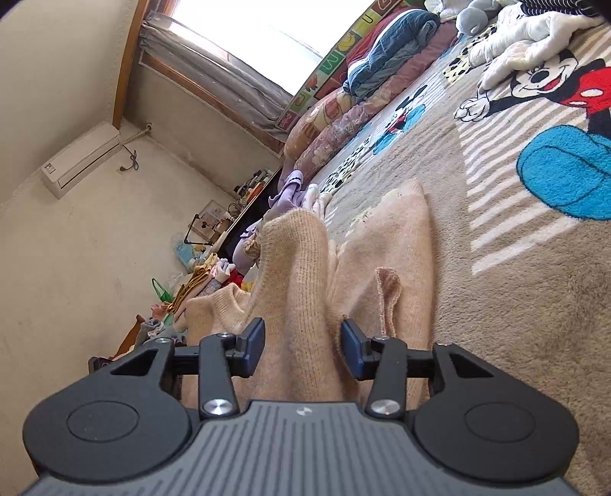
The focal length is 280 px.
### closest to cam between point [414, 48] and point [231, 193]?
The closer one is point [414, 48].

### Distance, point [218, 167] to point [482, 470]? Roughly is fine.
About 2.6 m, straight-line.

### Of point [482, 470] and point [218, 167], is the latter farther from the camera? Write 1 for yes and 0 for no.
1

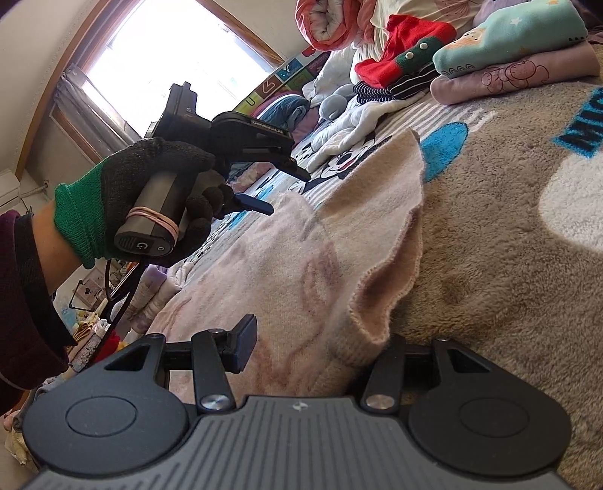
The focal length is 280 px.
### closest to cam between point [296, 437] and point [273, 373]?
The closer one is point [296, 437].

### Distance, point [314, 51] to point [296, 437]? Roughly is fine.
About 1.8 m, straight-line.

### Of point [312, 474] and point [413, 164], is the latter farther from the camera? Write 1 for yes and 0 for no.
1

